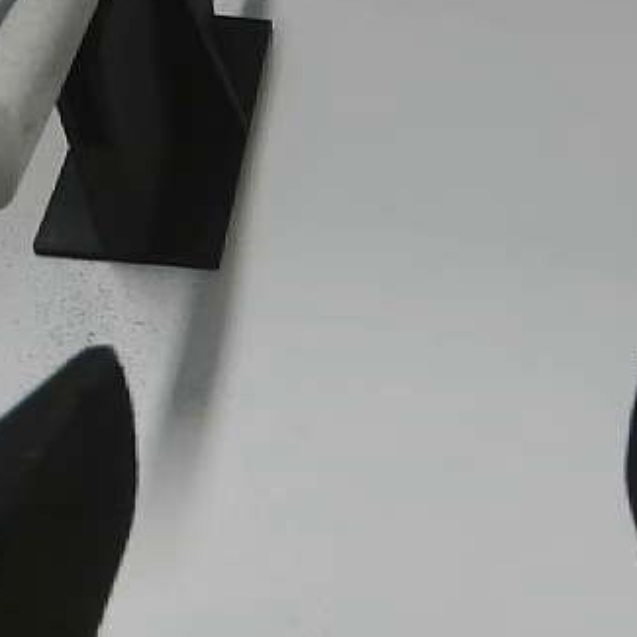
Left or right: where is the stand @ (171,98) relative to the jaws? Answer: Left!
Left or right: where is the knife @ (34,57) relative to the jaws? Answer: Left!
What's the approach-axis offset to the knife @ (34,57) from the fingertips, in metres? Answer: 0.169 m from the fingertips.
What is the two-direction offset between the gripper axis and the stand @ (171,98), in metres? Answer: Move the gripper 0.088 m left and 0.051 m down.
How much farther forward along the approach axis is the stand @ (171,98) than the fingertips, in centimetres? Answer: About 29.8 cm along the axis.
